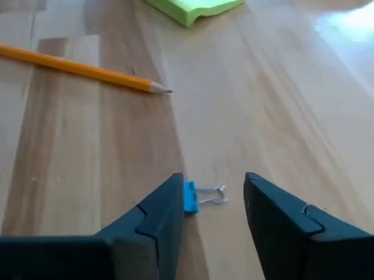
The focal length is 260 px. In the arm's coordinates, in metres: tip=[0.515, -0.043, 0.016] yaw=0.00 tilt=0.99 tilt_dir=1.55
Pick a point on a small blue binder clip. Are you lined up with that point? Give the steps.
Small blue binder clip: at (190, 197)
Where the gripper would land if lowered straight down: (213, 203)
Offset right in the picture ≈ -0.011 m
Offset up in the picture ≈ 0.001 m
Picture right, in the arm's axes = (cos(yaw), sin(yaw)) = (cos(0.00), sin(0.00)) = (1.000, 0.000)
Picture up, in the arm's axes = (-sin(yaw), cos(yaw)) = (0.000, 1.000)
Move = offset right · picture right + offset up · picture up = -0.011 · (1.000, 0.000) + 0.001 · (0.000, 1.000) = (-0.011, 0.001) m
New position = tip + move = (0.515, -0.043) + (-0.011, 0.001) = (0.504, -0.042) m
Length of the move = √((-0.011)² + 0.001²) = 0.011 m
Lined up (within 0.02 m)? 0.011 < 0.02, so yes
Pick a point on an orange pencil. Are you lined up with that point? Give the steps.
Orange pencil: at (57, 60)
Where the gripper would land if lowered straight down: (213, 203)
Offset right in the picture ≈ -0.103 m
Offset up in the picture ≈ 0.094 m
Picture right, in the arm's axes = (cos(yaw), sin(yaw)) = (cos(0.00), sin(0.00)) = (1.000, 0.000)
Picture up, in the arm's axes = (-sin(yaw), cos(yaw)) = (0.000, 1.000)
Move = offset right · picture right + offset up · picture up = -0.103 · (1.000, 0.000) + 0.094 · (0.000, 1.000) = (-0.103, 0.094) m
New position = tip + move = (0.515, -0.043) + (-0.103, 0.094) = (0.412, 0.051) m
Length of the move = √((-0.103)² + 0.094²) = 0.139 m
Lined up (within 0.02 m)? 0.139 ≥ 0.02, so no
